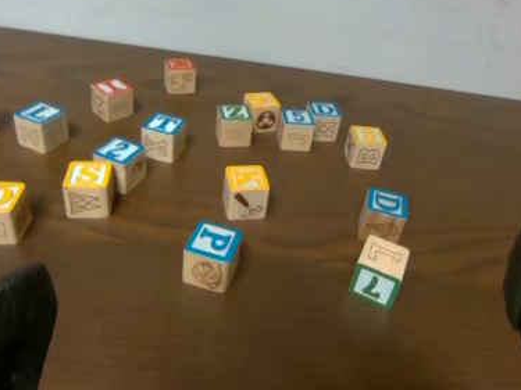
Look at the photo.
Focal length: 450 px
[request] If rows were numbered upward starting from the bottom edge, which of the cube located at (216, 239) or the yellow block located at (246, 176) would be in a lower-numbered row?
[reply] the cube
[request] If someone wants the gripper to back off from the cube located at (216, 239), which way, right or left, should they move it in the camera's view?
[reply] right
